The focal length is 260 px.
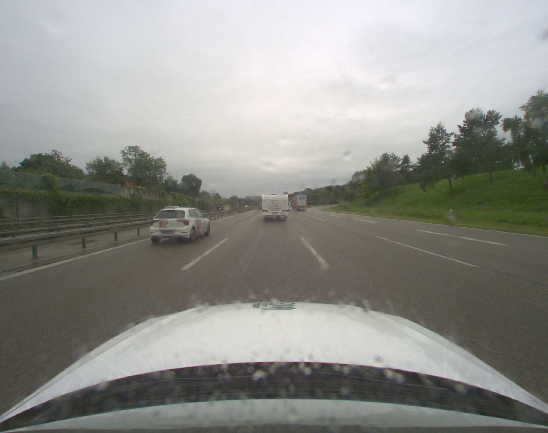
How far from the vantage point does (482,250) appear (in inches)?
330

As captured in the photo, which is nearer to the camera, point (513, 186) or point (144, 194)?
point (513, 186)

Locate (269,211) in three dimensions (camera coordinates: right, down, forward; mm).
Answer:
(-440, -439, 23207)

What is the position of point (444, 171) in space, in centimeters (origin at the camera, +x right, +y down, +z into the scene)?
(2383, -622, 3651)

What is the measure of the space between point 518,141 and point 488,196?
693 centimetres

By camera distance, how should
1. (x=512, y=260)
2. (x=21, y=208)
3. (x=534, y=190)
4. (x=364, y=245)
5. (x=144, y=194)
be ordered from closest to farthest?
(x=512, y=260), (x=364, y=245), (x=534, y=190), (x=21, y=208), (x=144, y=194)

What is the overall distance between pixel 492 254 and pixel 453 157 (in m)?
36.6

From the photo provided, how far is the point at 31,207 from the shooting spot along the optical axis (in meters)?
30.0

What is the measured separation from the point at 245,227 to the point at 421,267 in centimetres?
1315

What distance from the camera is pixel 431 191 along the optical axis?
46.2m

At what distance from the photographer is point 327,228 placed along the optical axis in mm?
16697

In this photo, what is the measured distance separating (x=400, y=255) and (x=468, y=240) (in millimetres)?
5041

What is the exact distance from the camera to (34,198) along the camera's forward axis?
29641 millimetres

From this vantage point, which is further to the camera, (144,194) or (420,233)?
(144,194)

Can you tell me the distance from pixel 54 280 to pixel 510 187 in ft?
132

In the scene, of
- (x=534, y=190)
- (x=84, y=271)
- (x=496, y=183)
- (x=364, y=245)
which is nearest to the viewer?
(x=84, y=271)

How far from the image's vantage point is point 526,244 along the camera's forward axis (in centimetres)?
956

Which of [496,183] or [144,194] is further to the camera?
[144,194]

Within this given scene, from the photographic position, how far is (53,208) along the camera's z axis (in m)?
32.4

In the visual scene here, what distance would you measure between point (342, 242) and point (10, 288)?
9412 mm

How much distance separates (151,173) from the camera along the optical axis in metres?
65.0

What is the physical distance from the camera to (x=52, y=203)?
105 ft

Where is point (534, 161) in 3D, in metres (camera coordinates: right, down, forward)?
(25.34, -5.28, 25.49)
